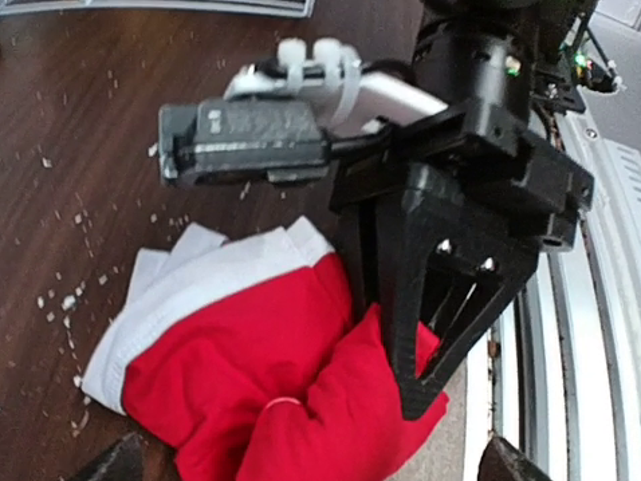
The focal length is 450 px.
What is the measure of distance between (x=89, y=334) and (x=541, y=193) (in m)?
0.187

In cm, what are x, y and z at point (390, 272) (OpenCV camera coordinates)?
(2.3, 1.1, 14.8)

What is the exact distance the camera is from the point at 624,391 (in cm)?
18.5

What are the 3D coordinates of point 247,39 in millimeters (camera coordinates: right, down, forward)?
(-58, -161, 334)

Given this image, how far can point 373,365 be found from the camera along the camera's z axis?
5.67 inches

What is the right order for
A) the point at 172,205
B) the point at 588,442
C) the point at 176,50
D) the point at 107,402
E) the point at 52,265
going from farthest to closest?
the point at 176,50, the point at 172,205, the point at 52,265, the point at 588,442, the point at 107,402

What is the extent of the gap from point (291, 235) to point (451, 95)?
0.084 m

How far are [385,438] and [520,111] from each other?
0.130 meters

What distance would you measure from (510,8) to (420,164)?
0.076 metres

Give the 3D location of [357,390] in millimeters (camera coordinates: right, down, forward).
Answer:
(12, 47, 136)

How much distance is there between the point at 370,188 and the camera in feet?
0.545

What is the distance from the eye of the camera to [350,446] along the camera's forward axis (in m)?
0.123

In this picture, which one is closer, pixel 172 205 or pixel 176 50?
pixel 172 205

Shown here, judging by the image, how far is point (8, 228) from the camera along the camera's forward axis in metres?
0.205

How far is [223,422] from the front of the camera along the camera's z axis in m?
0.141

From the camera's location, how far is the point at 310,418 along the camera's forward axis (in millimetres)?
129

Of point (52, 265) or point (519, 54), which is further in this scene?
point (52, 265)

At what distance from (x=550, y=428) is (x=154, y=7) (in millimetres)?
439

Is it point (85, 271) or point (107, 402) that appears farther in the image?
point (85, 271)

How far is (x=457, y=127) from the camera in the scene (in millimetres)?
130

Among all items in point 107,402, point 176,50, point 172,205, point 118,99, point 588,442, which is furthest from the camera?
point 176,50

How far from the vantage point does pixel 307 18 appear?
0.367 m

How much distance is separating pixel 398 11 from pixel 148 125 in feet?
0.909
